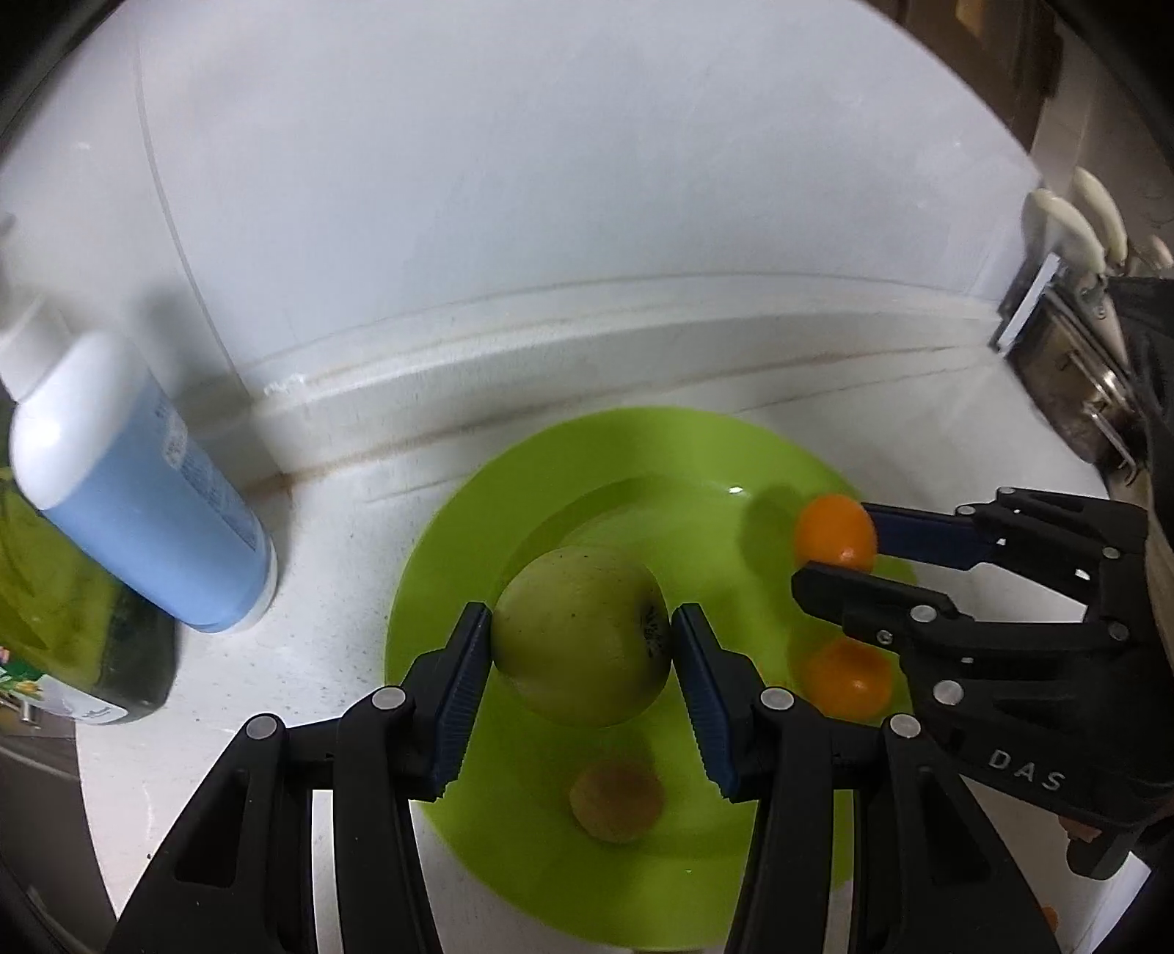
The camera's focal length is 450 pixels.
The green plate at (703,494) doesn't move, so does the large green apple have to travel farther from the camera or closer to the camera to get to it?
Farther.
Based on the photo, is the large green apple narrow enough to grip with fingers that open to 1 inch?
Nope.
